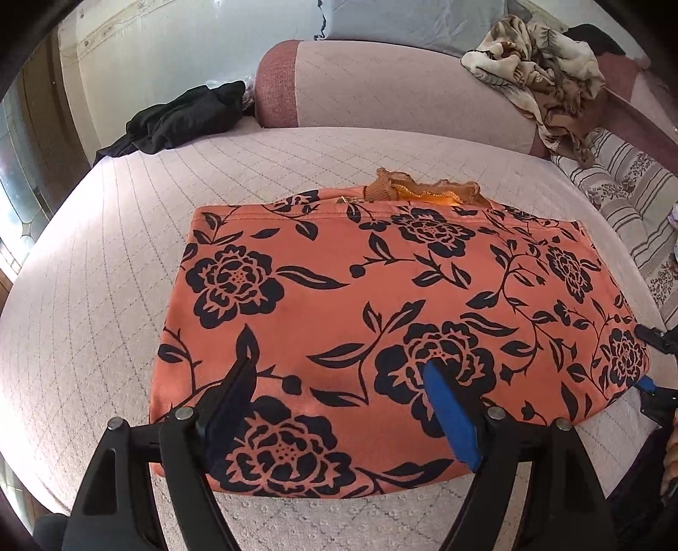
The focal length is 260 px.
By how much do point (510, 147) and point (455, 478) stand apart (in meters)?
0.73

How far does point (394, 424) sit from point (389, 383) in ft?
0.08

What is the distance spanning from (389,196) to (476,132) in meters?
0.45

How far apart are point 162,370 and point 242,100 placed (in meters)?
0.61

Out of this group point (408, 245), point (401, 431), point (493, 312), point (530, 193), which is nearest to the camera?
point (401, 431)

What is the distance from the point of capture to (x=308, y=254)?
196 millimetres

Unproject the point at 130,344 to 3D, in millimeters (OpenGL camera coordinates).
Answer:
(-174, -45, -163)

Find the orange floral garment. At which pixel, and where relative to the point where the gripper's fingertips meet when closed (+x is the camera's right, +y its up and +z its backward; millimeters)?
[382,305], offset (29, 25, -40)

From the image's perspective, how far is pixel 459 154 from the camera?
396 millimetres

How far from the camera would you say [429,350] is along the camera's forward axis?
14.7 cm

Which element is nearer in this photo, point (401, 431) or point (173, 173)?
point (401, 431)

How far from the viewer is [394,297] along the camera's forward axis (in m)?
0.17

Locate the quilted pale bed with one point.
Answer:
(106, 276)

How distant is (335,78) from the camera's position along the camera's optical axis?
41.4cm

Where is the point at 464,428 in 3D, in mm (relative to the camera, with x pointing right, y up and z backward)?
(41, -45, -68)

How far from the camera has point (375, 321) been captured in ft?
0.54

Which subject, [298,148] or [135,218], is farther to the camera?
[298,148]

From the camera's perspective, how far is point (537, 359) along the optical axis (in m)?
0.14

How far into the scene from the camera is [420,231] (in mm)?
217
